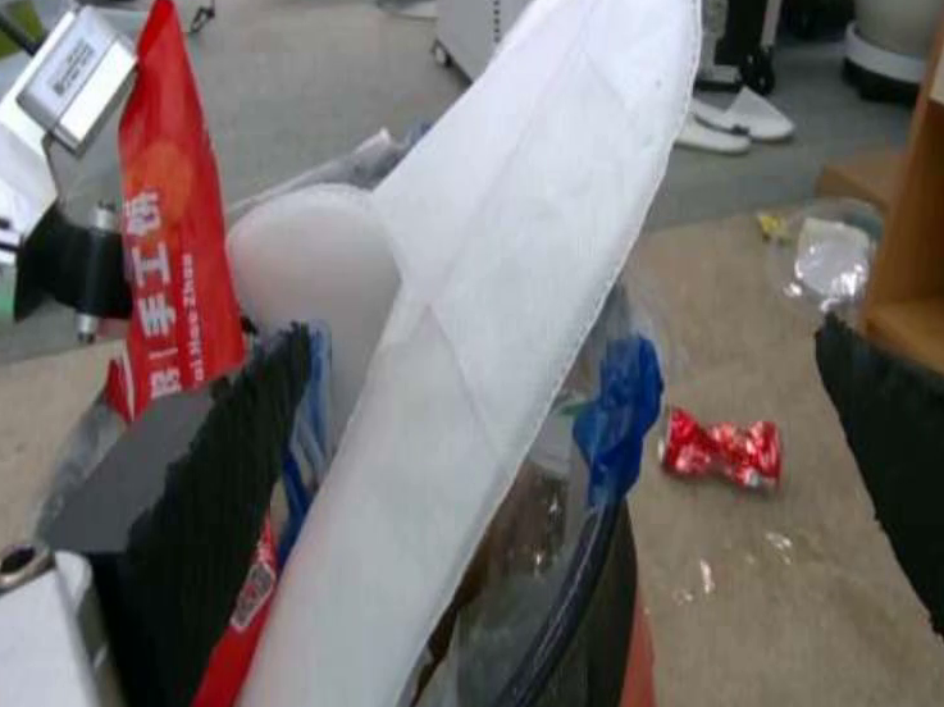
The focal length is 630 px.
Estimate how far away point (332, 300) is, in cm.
25.8
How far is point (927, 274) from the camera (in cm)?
80.7
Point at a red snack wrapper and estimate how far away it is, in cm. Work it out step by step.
Position in the image: (740, 454)
Edge pixels: (664, 440), (780, 458)
Size in the image = sqrt((780 - 664)^2 + (458 - 440)^2) = 117 px
Physical size: about 12.5 cm
Distance from the camera = focal length * physical size / size in the image = 630 * 12.5 / 117 = 67.3 cm
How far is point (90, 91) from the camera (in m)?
0.248
